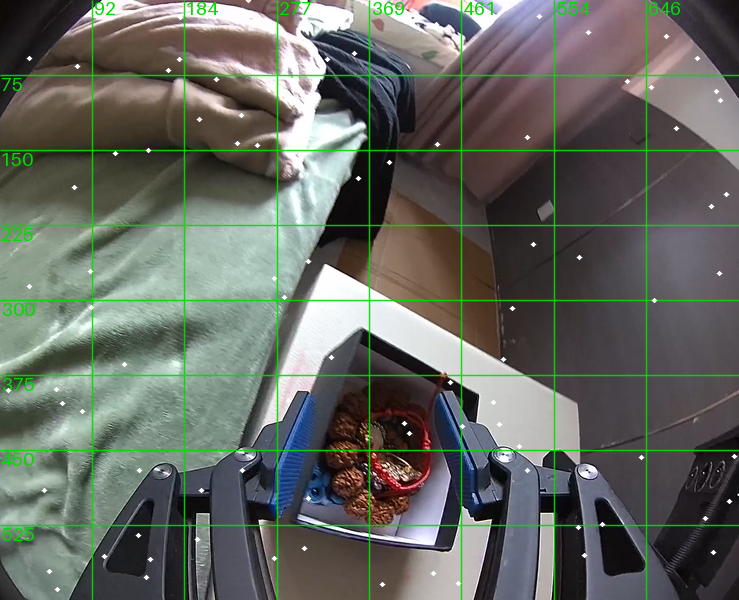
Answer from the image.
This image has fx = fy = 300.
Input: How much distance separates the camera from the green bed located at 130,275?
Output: 0.164 metres.
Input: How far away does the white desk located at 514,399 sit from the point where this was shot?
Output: 0.301 metres.
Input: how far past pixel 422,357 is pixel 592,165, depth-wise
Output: 0.638 metres.
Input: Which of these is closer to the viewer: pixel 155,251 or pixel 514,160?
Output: Pixel 155,251.
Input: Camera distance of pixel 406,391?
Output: 0.198 metres.
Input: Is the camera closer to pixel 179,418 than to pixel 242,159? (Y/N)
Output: Y.
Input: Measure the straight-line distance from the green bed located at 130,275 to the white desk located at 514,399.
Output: 0.395 metres.
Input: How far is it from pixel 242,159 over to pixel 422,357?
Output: 0.257 metres.
